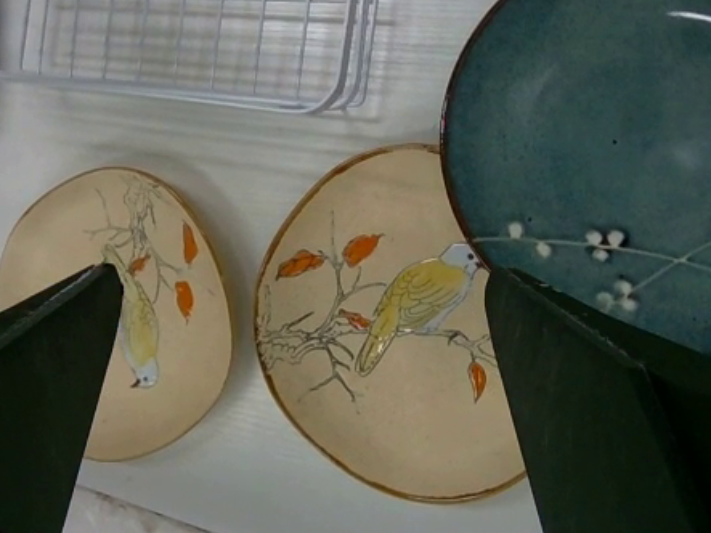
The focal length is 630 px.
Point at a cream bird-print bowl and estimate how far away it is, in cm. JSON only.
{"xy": [374, 345], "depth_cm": 38.3}
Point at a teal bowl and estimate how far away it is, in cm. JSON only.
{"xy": [631, 121], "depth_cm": 32.3}
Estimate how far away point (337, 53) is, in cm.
40.6
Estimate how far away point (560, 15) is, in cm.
32.6
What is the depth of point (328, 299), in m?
0.395
